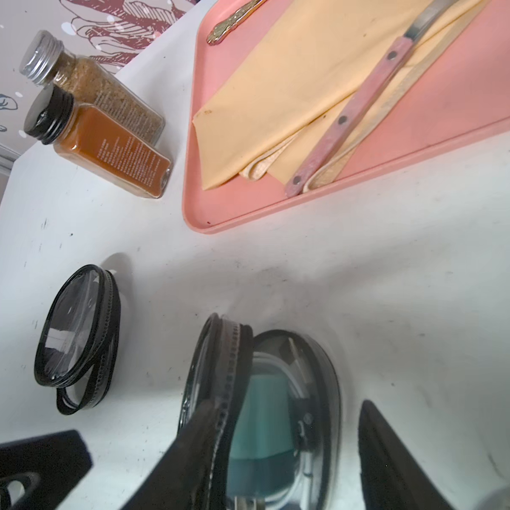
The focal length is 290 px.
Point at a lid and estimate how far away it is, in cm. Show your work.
Pixel: (51, 109)
Endpoints: (35, 137), (64, 90)
Apparent size = √((64 - 35)² + (137 - 90)²) = 55 px
True size ≈ 3.9 cm
Depth = focal length × true size / apparent size = 290 × 3.9 / 55 = 20.6 cm
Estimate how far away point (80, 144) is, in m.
0.227
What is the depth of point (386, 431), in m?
0.079
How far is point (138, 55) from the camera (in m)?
0.434
